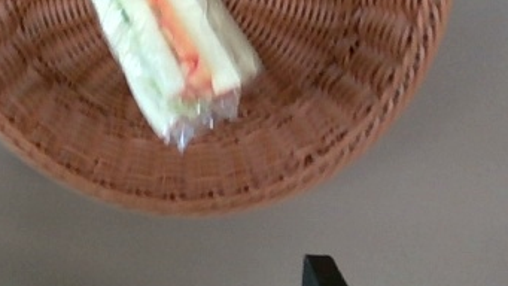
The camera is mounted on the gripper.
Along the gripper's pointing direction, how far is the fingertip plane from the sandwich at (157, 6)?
5.2 inches.
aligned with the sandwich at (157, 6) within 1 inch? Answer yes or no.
No.
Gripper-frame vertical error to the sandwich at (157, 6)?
2.6 inches up.
